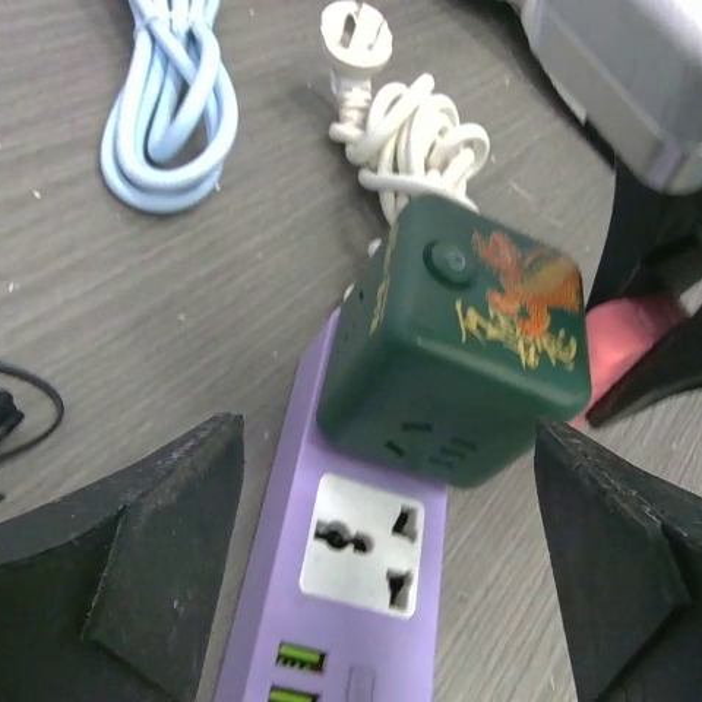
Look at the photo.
from the fingertips, is the purple adapter under 80 mm away

yes

from the fingertips, is the dark green socket cube under 9 mm away

no

from the fingertips, is the plug located at (x=350, y=43) under 300 mm away

yes

